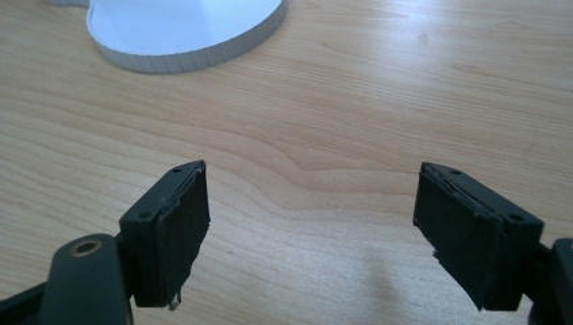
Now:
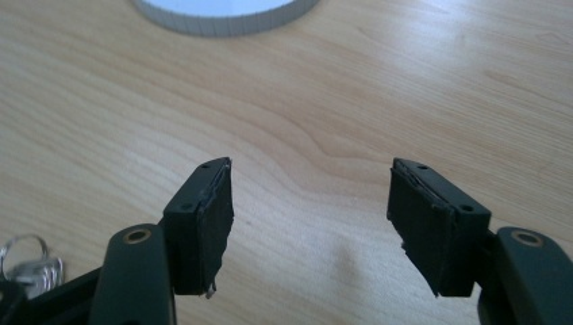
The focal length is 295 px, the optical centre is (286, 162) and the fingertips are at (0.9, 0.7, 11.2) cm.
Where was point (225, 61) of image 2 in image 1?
[193, 94]
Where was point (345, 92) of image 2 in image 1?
[316, 106]
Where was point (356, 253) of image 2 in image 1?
[347, 269]
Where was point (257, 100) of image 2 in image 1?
[228, 127]
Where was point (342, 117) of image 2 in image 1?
[315, 130]
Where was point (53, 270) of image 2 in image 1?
out of view
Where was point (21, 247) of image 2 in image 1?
out of view
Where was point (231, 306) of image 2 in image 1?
out of view
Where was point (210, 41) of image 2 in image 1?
[177, 77]
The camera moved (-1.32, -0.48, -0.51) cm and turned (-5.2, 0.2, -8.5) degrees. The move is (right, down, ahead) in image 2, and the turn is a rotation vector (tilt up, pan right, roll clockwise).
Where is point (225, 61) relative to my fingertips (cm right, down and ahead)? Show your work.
In image 1: (193, 94)
Lens distortion: small
Without the rotation = (193, 94) rotated by (5.2, -0.2, 8.5) degrees = (203, 51)
Parallax in x = 203 − 225 = -22 px
Pixels from centre = 203 − 286 = -83 px
Depth = (focal length × move right − pixels from centre × move ahead) ÷ parallax = (295 × (-1.32) − (-83) × (-0.51)) ÷ (-22) = (-389.4 − 42.33) ÷ (-22) = -431.73 ÷ (-22) = 19.6 cm
Right of the camera = (x − centre x) × depth ÷ focal length = (225 − 286) × 19.6 ÷ 295 = -4.1 cm
Down from the camera = (y − centre y) × depth ÷ focal length = (61 − 162) × 19.6 ÷ 295 = -6.7 cm
From the fingertips = (right, down, depth) − fingertips = (-4.1, -6.7, 19.6) − (0.9, 0.7, 11.2) = (-5.0, -7.4, 8.4) cm
Between the fingers? no
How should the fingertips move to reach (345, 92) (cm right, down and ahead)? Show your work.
In image 1: (316, 106)
Lens distortion: small
Without the rotation = (316, 106) rotated by (5.2, -0.2, 8.5) degrees = (326, 83)
Parallax in x = 326 − 345 = -19 px
Pixels from centre = 326 − 286 = 40 px
Depth = (focal length × move right − pixels from centre × move ahead) ÷ parallax = (295 × (-1.32) − 40 × (-0.51)) ÷ (-19) = (-389.4 − (-20.4)) ÷ (-19) = -369 ÷ (-19) = 19.4 cm
Right of the camera = (x − centre x) × depth ÷ focal length = (345 − 286) × 19.4 ÷ 295 = 3.9 cm
Down from the camera = (y − centre y) × depth ÷ focal length = (92 − 162) × 19.4 ÷ 295 = -4.6 cm
From the fingertips = (right, down, depth) − fingertips = (3.9, -4.6, 19.4) − (0.9, 0.7, 11.2) = (3.0, -5.3, 8.2) cm
Between the fingers? no
